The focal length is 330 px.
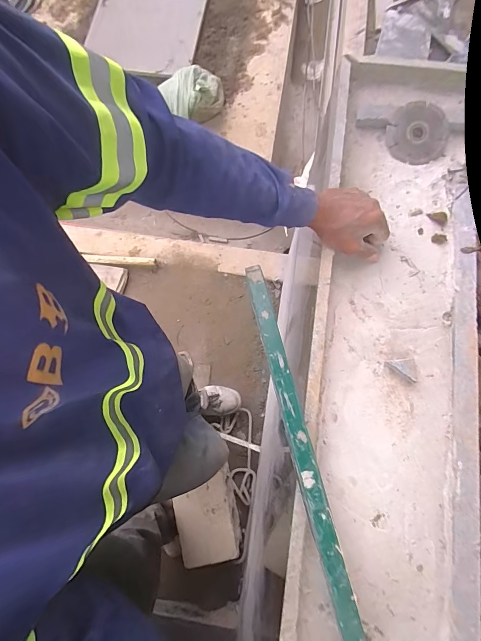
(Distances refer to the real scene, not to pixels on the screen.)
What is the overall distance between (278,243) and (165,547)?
4.689 feet

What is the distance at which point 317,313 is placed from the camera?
1.534 ft

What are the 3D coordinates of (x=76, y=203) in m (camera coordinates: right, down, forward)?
(-0.150, -0.107, 0.303)

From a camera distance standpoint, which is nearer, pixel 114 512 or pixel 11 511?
pixel 11 511

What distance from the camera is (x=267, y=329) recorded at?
409 mm

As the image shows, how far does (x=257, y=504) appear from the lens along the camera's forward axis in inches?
49.87

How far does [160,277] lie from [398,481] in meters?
1.270

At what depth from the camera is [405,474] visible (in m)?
0.443

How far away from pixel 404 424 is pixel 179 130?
45.8cm

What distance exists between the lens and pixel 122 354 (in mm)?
332

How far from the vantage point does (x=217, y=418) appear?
132.4 cm

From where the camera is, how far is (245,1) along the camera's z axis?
186.7 cm

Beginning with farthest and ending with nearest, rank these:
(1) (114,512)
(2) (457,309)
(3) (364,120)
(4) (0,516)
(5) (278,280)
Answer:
(5) (278,280) → (3) (364,120) → (2) (457,309) → (1) (114,512) → (4) (0,516)

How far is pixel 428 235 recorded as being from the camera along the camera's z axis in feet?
1.714

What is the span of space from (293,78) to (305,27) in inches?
15.96

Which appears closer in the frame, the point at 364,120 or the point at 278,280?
the point at 364,120

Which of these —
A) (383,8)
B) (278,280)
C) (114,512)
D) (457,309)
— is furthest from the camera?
(383,8)

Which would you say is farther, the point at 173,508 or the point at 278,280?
the point at 278,280

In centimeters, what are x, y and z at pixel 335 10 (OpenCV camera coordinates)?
(56.3, -183.5, 196.4)

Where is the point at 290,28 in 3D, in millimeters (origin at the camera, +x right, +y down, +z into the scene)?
(285, -1650, 1874)

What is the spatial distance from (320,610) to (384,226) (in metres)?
0.502

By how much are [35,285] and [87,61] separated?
17.5 centimetres

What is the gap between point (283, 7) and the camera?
185.8cm
